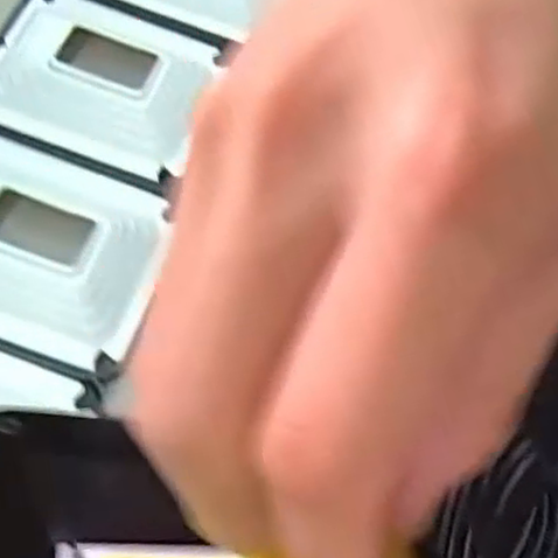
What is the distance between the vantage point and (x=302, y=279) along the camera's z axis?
11.3cm

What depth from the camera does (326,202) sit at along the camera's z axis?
0.11 metres

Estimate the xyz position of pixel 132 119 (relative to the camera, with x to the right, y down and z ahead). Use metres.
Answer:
(-0.049, -0.053, 0.290)

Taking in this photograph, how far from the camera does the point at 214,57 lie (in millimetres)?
318

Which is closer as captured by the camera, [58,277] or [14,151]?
[58,277]

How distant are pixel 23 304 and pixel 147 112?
3.05 inches

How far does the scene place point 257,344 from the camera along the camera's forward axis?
0.12m

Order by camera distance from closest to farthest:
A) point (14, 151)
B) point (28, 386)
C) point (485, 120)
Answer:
point (485, 120), point (28, 386), point (14, 151)

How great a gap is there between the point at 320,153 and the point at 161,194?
181mm

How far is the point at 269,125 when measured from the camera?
115 millimetres

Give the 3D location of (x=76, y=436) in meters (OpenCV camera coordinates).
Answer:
(-0.038, 0.030, 0.162)

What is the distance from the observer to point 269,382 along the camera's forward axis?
0.12 metres

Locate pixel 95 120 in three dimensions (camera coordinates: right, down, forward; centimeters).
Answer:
(-6.2, -5.3, 29.1)

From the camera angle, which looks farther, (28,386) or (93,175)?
(93,175)

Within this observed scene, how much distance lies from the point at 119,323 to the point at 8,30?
122 mm

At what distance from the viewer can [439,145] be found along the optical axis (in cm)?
10.2

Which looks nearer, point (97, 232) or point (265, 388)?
point (265, 388)

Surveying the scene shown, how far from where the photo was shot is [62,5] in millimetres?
313

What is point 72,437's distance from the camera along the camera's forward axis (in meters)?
0.16

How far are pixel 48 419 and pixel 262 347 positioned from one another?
2.52 inches

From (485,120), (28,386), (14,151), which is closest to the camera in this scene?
(485,120)

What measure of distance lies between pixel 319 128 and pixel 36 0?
0.24 m
